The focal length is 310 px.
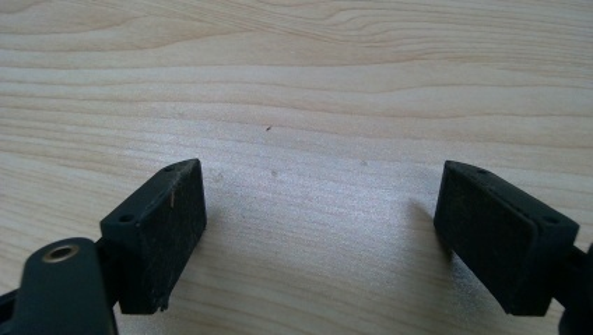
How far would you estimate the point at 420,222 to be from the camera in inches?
4.05

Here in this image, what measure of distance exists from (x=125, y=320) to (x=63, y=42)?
132 mm

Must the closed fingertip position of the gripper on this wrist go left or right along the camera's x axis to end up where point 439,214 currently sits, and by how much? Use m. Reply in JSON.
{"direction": "right", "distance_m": 0.038}

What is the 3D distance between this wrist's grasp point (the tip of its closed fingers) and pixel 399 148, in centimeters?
3.4

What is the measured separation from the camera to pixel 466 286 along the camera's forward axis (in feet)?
0.31

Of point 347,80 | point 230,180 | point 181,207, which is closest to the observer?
point 181,207

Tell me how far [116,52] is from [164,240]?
116 millimetres

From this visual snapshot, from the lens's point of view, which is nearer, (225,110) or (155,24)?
(225,110)

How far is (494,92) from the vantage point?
0.13m

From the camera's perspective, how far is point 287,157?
114 mm

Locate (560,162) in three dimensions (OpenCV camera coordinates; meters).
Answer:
(0.100, -0.002, 0.115)

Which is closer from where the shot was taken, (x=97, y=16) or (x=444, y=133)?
(x=444, y=133)

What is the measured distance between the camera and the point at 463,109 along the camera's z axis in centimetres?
12.6

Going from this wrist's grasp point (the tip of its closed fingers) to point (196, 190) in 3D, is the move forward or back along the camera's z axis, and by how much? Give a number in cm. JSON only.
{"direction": "back", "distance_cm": 3.0}

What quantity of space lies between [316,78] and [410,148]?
0.05m

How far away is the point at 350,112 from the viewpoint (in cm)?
12.4

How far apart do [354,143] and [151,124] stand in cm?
8.0

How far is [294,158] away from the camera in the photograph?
114 mm

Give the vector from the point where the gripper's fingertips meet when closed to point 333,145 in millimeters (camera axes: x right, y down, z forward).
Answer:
(6, -15, 4)

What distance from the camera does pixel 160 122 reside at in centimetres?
12.0

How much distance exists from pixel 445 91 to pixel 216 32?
109mm

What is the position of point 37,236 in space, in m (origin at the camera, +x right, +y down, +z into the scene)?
(-0.085, 0.023, 0.099)

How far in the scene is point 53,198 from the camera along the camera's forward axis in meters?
0.10

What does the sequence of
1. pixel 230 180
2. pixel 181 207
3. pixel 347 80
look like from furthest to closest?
pixel 347 80
pixel 230 180
pixel 181 207

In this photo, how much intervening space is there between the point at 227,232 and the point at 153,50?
0.312 ft

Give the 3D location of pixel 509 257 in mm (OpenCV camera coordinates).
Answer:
(43, 18, 60)

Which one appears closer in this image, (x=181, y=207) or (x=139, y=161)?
(x=181, y=207)
